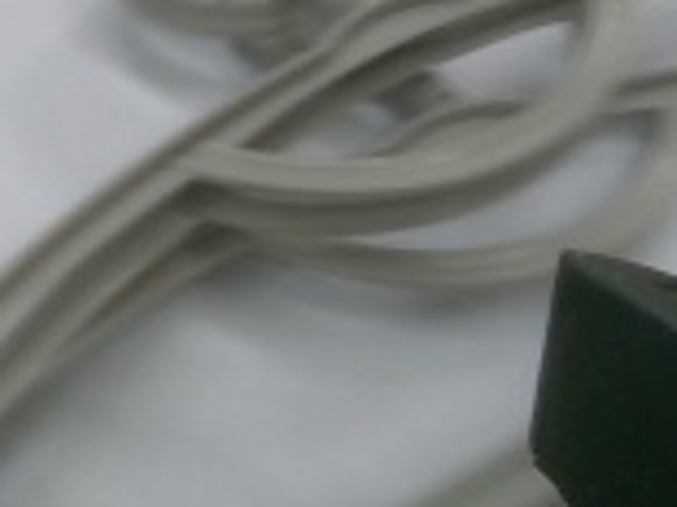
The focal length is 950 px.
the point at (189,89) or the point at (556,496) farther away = The point at (189,89).
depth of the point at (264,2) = 25 centimetres.
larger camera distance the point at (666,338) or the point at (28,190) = The point at (28,190).
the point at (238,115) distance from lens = 22 centimetres.
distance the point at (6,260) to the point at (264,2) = 10 centimetres.
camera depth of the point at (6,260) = 22 centimetres.
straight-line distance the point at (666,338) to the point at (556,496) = 11 centimetres.
